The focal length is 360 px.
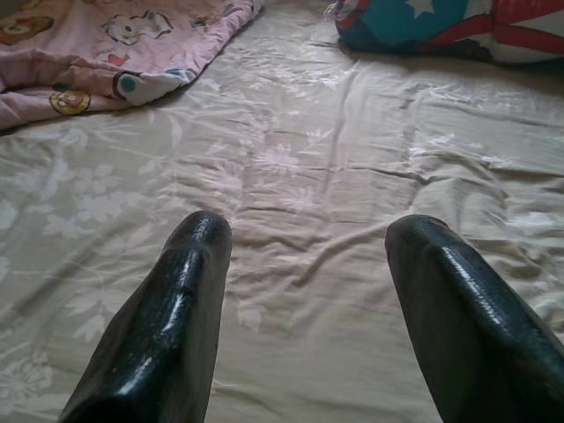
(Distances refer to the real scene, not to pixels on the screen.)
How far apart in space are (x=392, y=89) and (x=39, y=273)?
0.761m

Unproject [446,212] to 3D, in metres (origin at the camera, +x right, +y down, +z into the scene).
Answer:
(0.256, 0.003, 0.545)

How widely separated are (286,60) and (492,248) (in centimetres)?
66.0

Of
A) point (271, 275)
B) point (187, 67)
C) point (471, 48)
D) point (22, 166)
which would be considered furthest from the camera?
point (471, 48)

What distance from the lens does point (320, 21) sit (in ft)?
3.639

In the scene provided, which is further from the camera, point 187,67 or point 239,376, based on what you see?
point 187,67

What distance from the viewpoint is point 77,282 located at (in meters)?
0.429

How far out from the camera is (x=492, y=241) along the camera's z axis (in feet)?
1.655

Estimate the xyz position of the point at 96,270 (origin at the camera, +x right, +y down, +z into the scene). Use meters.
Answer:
(-0.229, 0.075, 0.441)

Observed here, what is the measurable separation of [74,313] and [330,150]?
0.465 meters

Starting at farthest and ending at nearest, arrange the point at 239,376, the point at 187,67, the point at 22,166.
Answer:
the point at 187,67 > the point at 22,166 > the point at 239,376

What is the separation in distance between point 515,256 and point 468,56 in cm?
67.1

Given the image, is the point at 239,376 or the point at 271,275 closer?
the point at 239,376

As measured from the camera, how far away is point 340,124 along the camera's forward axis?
2.319 feet

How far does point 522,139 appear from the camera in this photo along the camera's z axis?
691mm

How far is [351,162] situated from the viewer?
2.049ft

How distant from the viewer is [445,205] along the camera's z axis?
1.823 feet

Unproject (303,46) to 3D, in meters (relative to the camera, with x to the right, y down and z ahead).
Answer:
(0.063, -0.453, 0.971)

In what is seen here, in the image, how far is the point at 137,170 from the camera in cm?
57.8

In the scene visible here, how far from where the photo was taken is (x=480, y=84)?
84.3cm

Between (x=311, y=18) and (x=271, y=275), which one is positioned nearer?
(x=271, y=275)

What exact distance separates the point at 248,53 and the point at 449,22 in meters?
0.509

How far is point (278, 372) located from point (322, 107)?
0.551 metres
